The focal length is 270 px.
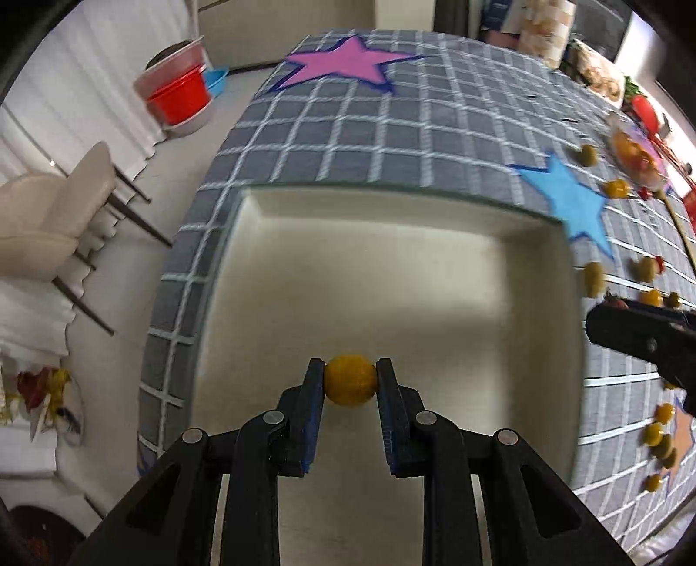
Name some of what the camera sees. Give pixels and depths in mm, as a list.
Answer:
- cream square tray (391, 243): 164 mm
- yellow tomato (350, 387): 107 mm

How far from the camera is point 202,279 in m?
0.17

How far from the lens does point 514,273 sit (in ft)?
0.50

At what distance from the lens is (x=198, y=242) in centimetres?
17.6

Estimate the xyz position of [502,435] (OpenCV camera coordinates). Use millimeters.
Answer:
(46, 42, 64)

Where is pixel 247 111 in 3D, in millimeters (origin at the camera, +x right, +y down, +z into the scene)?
(-113, -204, 227)

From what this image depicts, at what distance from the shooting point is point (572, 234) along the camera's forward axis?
0.528 ft

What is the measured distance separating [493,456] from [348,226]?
0.15 metres

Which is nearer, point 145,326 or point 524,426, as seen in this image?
point 524,426

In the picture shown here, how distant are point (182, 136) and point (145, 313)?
1.00m

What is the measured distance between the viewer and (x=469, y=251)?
0.521 ft

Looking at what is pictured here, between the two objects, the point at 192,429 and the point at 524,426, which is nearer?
the point at 192,429

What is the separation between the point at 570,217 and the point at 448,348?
16.8 centimetres

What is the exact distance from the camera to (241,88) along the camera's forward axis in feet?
3.82

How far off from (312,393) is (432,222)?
4.93 inches

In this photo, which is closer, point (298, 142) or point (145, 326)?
point (298, 142)

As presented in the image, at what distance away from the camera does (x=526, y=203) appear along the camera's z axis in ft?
0.56

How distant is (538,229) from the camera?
0.14 meters
